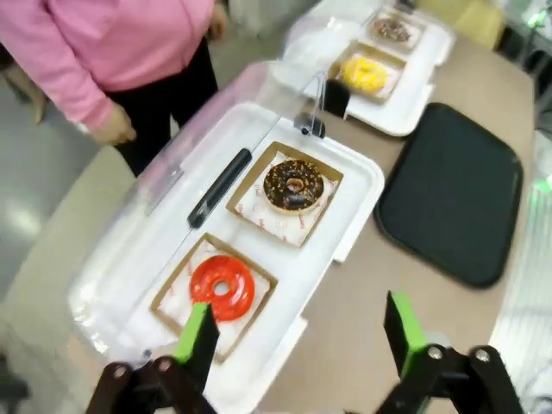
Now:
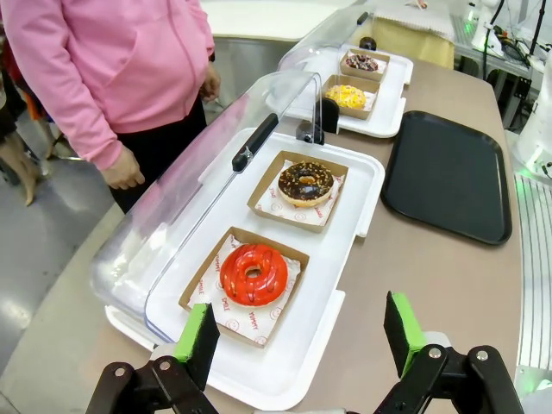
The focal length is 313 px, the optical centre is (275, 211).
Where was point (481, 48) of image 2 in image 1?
[531, 25]
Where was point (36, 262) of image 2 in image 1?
[41, 185]
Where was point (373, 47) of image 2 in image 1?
[410, 10]
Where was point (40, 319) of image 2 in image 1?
[42, 243]
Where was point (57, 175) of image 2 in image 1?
hidden
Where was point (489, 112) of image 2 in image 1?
[521, 117]
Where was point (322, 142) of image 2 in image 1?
[321, 136]
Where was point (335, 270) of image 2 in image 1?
[305, 292]
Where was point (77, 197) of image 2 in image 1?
hidden
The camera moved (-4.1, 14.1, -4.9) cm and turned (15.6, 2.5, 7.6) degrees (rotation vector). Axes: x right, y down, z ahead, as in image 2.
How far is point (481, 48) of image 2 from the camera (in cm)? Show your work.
Match in image 1: (531, 25)
Lens distortion: too large to triangulate
Depth by eye ≈ 147.8 cm
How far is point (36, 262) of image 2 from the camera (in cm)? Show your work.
Match in image 1: (41, 185)
Lens distortion: too large to triangulate
Depth by eye ≈ 157.3 cm
